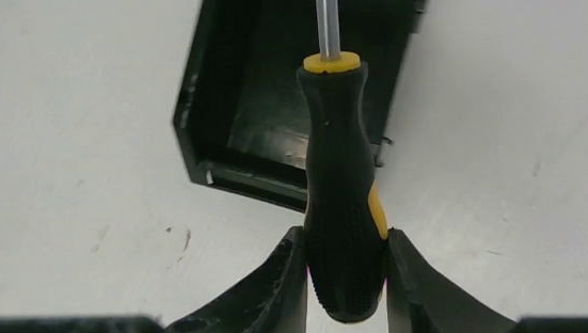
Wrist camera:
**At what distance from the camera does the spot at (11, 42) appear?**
It's 37.7 cm away.

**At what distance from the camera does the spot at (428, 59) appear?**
It's 32.0 cm away.

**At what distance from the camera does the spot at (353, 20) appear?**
It's 32.5 cm away.

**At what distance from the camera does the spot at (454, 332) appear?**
It's 6.5 cm away.

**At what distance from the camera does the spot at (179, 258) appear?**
It's 36.2 cm away.

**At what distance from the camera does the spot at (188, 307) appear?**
It's 36.2 cm away.

